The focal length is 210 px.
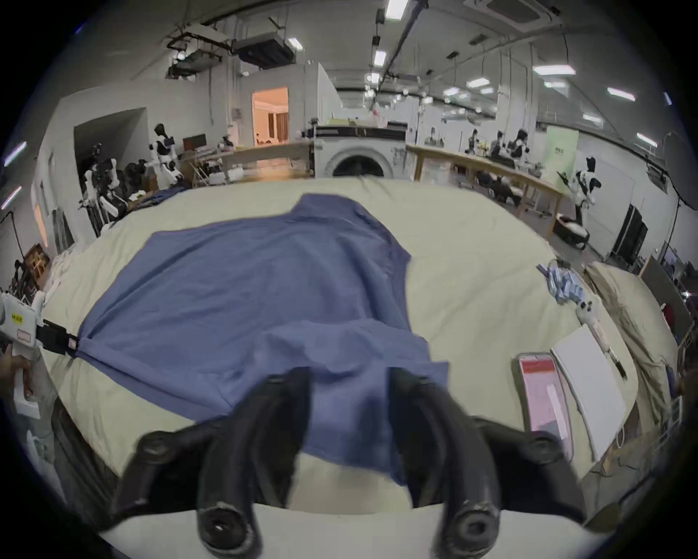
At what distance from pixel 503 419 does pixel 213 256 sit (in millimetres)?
515

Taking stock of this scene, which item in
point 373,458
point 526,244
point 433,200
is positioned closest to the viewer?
point 373,458

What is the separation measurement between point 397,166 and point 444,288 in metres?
1.194

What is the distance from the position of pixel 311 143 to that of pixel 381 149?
46.5 cm

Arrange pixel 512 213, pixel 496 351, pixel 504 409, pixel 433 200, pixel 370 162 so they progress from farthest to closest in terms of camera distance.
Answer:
pixel 512 213
pixel 370 162
pixel 433 200
pixel 496 351
pixel 504 409

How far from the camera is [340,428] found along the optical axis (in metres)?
0.146

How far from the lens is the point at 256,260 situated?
1.112 ft

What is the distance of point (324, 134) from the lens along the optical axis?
1.087 m

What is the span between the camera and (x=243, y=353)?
0.671ft

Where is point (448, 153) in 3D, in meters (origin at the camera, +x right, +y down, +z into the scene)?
(0.649, -0.816, 1.081)

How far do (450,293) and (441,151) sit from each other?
48.72 inches

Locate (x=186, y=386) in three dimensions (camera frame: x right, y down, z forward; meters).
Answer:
(-0.175, 0.115, 0.158)

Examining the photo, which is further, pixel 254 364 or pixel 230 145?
pixel 230 145

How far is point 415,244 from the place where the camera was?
0.402 m

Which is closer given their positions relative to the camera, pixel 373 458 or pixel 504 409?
pixel 373 458

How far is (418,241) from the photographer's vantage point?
0.410 m

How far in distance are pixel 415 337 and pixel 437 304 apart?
8.3 cm

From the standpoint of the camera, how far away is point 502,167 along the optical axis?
1.114m

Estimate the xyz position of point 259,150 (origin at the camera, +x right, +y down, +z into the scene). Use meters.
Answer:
(-0.649, -0.936, 1.216)

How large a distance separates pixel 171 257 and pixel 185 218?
306 millimetres

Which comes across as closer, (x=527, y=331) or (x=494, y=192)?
(x=527, y=331)

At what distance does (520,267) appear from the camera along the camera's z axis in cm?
36.2

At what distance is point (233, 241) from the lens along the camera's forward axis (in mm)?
383
